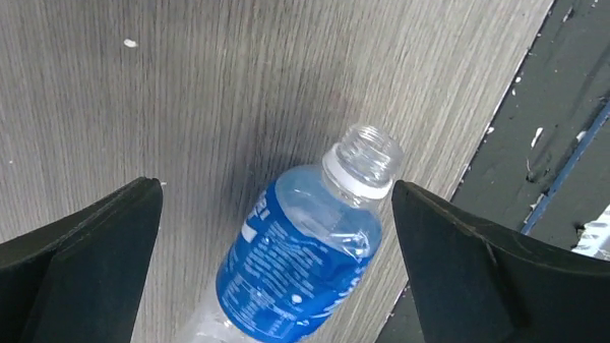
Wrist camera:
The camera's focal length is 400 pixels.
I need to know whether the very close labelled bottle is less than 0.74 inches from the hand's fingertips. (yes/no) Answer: No.
